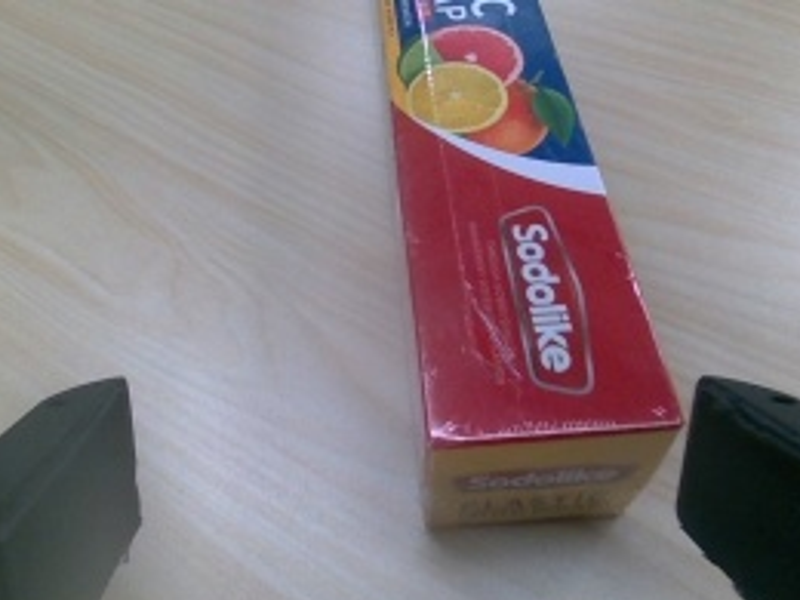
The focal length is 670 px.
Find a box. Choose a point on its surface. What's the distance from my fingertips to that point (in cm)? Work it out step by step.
Where the fingertips would meet: at (399, 407), depth ≈ 11.2 cm
Box: at (552, 416), depth ≈ 13.5 cm
Ahead = object depth - fingertip depth = 13.5 - 11.2 = 2.3 cm
Right of the fingertips ≈ 3.3 cm
Down from the fingertips ≈ 0.3 cm
Total distance = sqrt(ahead^2 + right^2 + down^2) = sqrt(2.3^2 + 3.3^2 + 0.3^2) = 4.0 cm
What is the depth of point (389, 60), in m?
0.204
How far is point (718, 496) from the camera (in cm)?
8.8
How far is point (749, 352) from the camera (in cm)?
19.5
